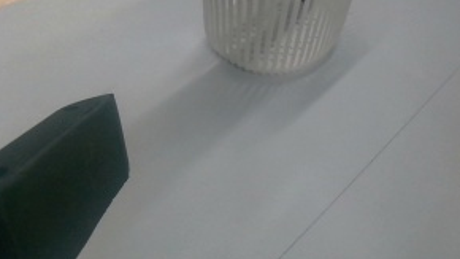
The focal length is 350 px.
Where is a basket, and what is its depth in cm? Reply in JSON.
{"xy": [279, 15], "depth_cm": 22.1}
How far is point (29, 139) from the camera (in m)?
0.064
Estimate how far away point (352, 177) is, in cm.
24.3
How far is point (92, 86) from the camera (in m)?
0.252
